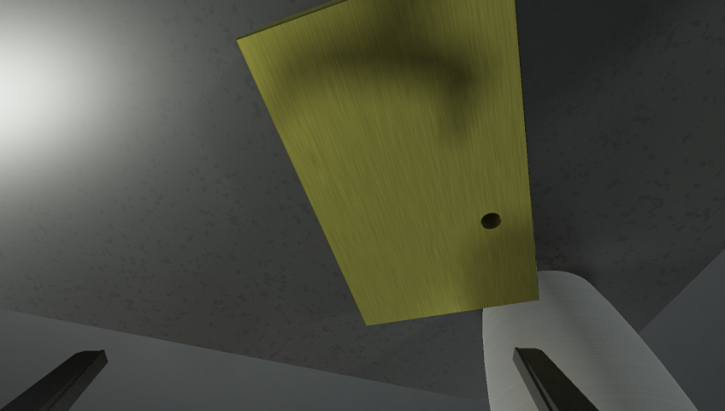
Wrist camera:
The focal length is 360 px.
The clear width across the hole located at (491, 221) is 9mm.
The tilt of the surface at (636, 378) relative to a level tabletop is 88°.
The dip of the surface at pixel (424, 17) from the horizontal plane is 0°.
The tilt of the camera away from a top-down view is 33°.
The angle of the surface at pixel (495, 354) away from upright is 6°.
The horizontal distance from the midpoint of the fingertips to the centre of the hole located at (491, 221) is 64mm.
